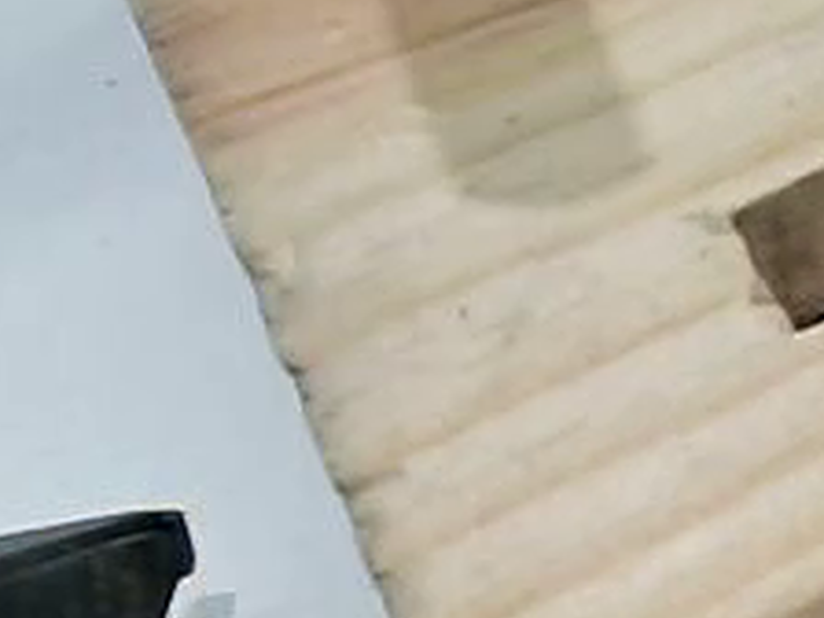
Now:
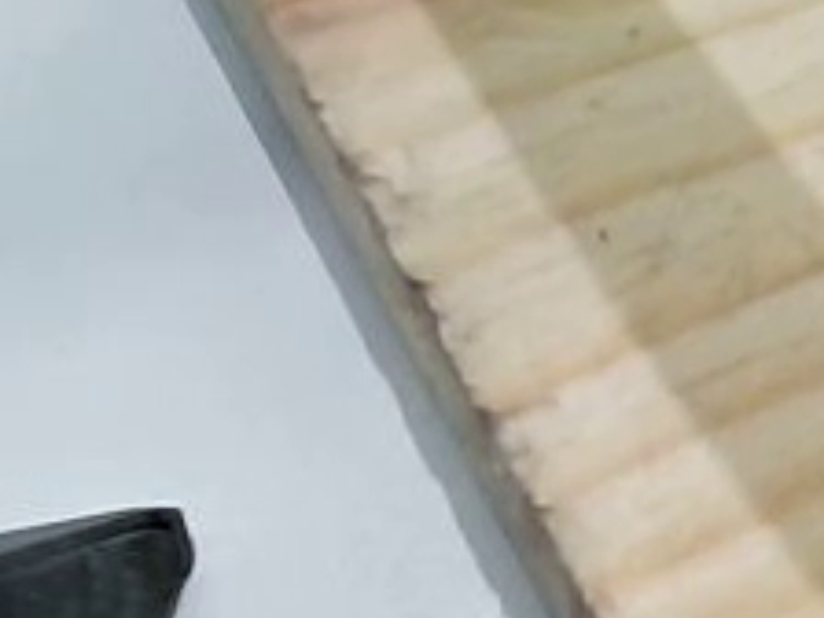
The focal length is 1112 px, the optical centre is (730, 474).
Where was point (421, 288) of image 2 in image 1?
moved
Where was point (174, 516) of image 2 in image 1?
on the gripper
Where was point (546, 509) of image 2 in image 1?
moved
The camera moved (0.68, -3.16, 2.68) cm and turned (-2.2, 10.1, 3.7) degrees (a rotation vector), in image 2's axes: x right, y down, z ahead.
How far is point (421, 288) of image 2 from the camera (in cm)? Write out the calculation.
Same point in image 1: it moved, so can't triangulate
Depth ≈ 8.8 cm
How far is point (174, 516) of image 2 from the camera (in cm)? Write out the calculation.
Same point in image 1: it moves with the camera, so can't triangulate
Depth ≈ 10.2 cm
